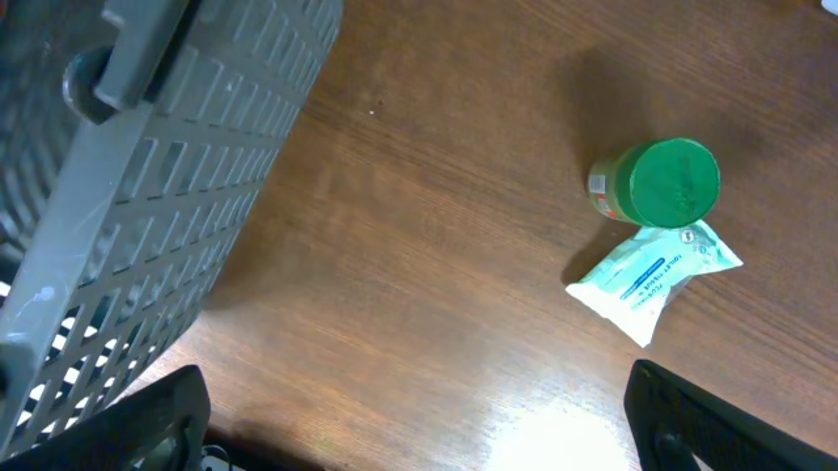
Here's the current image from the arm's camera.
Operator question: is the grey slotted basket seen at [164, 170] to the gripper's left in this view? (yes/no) yes
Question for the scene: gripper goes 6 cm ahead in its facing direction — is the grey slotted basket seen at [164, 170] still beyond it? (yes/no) yes
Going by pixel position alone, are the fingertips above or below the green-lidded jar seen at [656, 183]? In the photo, the fingertips are below the green-lidded jar seen at [656, 183].
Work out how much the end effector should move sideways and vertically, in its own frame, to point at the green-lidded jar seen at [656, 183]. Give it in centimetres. It's 16.9 cm right and 2.7 cm down in the gripper's frame.
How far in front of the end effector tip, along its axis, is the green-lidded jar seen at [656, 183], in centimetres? 22.0 cm.
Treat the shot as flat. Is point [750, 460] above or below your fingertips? Point [750, 460] appears below the fingertips in the shot.
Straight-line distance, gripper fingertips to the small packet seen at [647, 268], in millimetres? Distance is 325 mm.
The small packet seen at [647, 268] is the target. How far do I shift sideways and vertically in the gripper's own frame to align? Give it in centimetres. To center the small packet seen at [647, 268] on the tool axis, the gripper moves 19.1 cm right and 11.0 cm down.
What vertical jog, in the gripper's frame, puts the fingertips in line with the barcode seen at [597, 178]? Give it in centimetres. The up/down offset of the barcode seen at [597, 178] from the tool axis, in the end effector's frame, is 4.2 cm down.
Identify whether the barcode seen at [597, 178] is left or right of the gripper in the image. The barcode seen at [597, 178]? right.
